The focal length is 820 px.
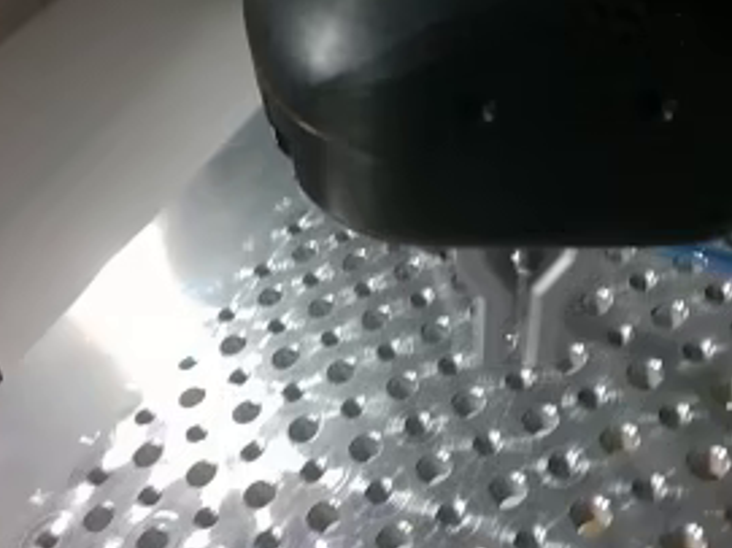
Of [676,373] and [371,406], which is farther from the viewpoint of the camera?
[371,406]

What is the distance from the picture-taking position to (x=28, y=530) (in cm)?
22.6

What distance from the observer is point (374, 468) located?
20.3 centimetres

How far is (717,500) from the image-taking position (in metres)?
0.166

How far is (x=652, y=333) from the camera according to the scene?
0.203 metres

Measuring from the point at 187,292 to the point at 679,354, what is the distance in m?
0.158

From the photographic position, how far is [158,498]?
0.219 meters

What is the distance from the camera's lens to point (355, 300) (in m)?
0.249

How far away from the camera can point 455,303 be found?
23.4 cm

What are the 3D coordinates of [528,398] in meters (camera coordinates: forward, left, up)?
(0.202, -0.041, -0.031)

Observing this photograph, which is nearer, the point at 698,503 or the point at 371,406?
the point at 698,503

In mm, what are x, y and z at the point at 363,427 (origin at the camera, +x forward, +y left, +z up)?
(213, 1, -40)

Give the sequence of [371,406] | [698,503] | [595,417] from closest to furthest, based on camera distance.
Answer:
[698,503] < [595,417] < [371,406]

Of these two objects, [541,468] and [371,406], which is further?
[371,406]

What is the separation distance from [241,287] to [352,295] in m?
0.041

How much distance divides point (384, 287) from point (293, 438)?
0.183 feet

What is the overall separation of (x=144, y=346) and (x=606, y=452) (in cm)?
14.9

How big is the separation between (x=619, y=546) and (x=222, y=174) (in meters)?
0.211

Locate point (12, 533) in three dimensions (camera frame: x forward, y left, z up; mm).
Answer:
(227, 93, -69)

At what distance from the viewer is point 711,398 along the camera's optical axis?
0.605 ft

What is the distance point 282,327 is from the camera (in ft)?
0.821

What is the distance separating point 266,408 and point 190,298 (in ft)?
0.202

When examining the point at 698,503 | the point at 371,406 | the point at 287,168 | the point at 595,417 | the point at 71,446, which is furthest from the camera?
the point at 287,168
